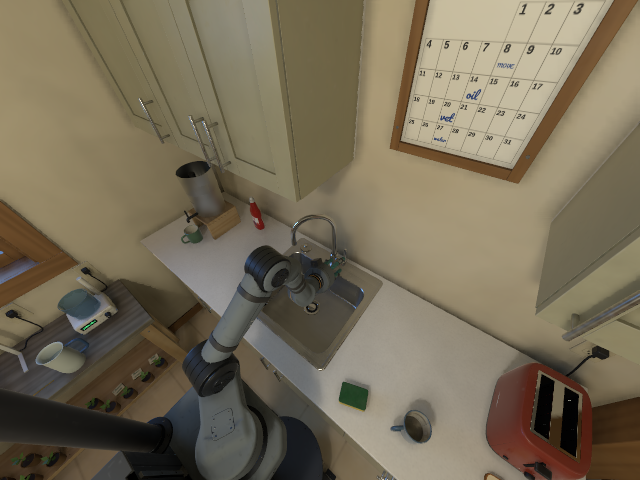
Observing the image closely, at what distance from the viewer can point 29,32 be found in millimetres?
866

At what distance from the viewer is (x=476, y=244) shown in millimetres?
801

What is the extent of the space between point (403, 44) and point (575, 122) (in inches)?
16.44

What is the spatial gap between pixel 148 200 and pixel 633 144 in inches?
73.15

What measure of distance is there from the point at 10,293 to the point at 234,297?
4.383 ft

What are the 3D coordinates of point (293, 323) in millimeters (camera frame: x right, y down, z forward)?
(-136, 430, 1234)

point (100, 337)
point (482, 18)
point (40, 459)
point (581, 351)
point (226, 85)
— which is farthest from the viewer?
point (40, 459)

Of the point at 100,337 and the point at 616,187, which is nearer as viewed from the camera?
the point at 616,187

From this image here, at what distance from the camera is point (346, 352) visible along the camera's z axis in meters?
0.965

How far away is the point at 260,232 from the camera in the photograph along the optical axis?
1464 millimetres

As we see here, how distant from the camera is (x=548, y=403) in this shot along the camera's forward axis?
683 mm

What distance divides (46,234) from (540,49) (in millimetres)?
1870

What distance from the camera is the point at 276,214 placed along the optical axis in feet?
5.009

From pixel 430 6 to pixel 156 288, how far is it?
202.3 centimetres

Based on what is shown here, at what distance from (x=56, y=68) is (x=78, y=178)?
0.441 metres

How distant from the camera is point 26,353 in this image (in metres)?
1.162

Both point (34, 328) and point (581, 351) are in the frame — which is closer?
point (581, 351)

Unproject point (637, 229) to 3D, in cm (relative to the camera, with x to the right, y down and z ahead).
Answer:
(41.1, -1.4, 31.1)

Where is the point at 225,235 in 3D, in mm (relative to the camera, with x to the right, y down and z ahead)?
(-575, -27, 1458)

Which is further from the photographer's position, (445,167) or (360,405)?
(360,405)

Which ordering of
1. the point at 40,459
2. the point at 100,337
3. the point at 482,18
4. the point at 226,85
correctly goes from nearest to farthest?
the point at 482,18, the point at 226,85, the point at 100,337, the point at 40,459

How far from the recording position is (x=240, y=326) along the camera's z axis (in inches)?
22.18

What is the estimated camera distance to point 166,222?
1.559m
